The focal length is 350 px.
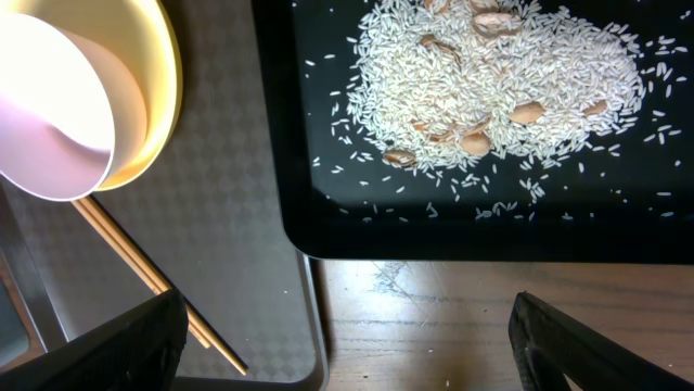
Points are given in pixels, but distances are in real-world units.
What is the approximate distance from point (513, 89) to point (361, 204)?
122 mm

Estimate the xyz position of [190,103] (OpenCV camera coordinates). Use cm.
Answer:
(-11.2, -6.6, 25.7)

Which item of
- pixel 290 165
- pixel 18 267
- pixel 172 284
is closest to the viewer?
pixel 290 165

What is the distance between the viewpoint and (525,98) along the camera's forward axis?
209mm

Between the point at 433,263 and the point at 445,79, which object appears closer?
the point at 445,79

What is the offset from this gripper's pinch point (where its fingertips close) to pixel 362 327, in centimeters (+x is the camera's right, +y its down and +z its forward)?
(1.6, 7.5, 19.5)

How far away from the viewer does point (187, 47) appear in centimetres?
24.4

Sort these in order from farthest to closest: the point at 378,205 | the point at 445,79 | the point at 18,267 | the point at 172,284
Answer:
the point at 18,267 → the point at 172,284 → the point at 378,205 → the point at 445,79

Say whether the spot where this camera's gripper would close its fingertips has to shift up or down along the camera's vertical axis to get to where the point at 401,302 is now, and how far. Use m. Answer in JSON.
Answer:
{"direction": "down", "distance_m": 0.050}

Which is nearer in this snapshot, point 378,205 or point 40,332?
point 378,205

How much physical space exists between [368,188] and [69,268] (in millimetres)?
298

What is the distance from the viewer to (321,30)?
224 millimetres

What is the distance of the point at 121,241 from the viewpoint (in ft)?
0.998

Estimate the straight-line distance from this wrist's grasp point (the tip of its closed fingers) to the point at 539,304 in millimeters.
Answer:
51

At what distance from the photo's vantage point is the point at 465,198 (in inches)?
9.35

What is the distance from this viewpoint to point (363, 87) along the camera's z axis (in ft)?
0.749

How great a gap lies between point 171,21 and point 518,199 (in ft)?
0.867

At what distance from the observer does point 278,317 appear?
300 mm

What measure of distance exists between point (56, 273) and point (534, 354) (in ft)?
1.343

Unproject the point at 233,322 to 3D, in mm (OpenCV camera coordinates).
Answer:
(-98, 114, 311)

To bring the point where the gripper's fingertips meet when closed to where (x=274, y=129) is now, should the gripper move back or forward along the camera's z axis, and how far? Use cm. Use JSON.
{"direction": "forward", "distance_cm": 11.9}

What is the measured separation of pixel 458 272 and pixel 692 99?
0.553 ft

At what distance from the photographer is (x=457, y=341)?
0.277 meters

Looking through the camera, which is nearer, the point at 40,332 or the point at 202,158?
the point at 202,158

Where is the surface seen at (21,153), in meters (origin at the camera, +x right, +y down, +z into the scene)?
(-0.238, -0.030, 0.257)

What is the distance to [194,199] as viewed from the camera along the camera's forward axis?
0.920 ft

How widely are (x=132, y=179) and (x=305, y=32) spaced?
167 mm
